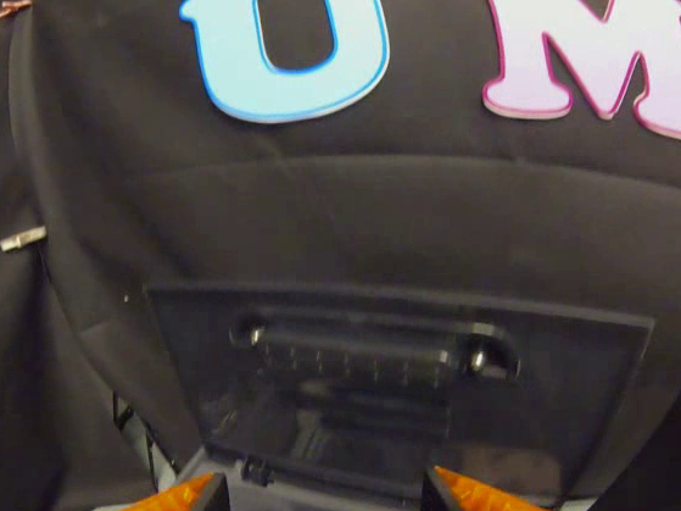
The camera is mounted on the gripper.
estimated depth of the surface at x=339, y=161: 0.529 meters.
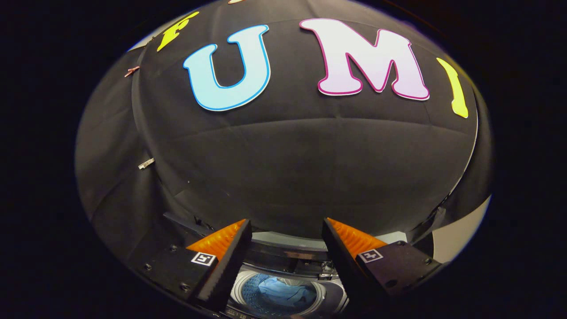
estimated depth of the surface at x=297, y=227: 0.649 meters.
